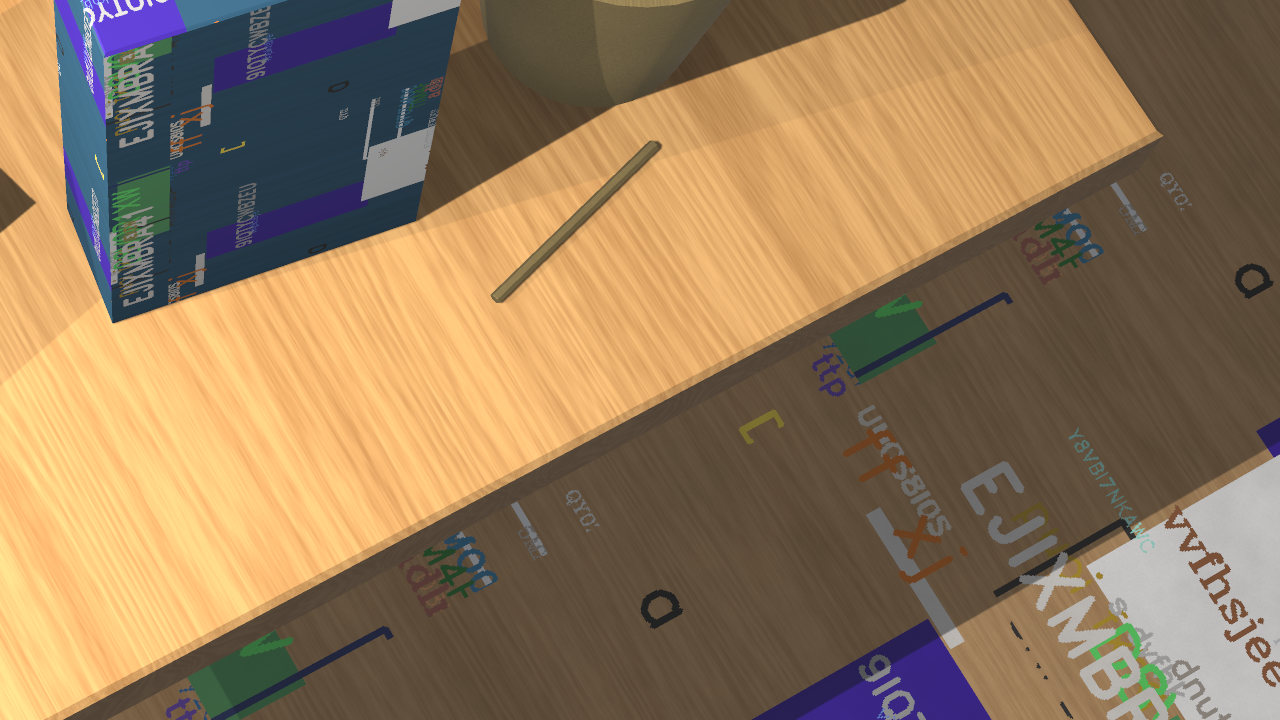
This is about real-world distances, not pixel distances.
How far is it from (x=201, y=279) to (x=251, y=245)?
0.063ft

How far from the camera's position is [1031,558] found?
1.541 metres

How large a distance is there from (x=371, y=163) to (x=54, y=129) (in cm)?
10.7

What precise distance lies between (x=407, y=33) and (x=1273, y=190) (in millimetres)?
952

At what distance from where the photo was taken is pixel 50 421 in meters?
0.854

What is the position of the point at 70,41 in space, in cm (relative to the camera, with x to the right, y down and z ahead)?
(-13.7, -7.7, 75.0)

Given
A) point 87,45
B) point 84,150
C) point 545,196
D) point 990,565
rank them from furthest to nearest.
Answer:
1. point 990,565
2. point 545,196
3. point 84,150
4. point 87,45

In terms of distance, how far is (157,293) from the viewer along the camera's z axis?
2.814ft

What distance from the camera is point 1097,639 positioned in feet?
5.026

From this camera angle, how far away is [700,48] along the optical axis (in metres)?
0.922

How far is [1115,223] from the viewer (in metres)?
1.612

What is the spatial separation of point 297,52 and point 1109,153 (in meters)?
0.288

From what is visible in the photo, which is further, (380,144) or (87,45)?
(380,144)

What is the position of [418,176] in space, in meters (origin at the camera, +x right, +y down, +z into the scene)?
(-0.061, -0.051, 0.857)

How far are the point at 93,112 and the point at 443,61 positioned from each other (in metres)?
0.091

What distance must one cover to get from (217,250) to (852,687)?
71.9cm

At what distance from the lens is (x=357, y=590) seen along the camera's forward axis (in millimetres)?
1486

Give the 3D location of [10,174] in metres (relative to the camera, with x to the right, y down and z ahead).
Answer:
(-0.177, -0.052, 0.877)

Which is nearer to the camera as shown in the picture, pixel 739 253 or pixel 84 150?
pixel 84 150

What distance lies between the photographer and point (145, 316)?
86.8 cm

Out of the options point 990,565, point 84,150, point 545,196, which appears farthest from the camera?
point 990,565

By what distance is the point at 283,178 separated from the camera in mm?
818
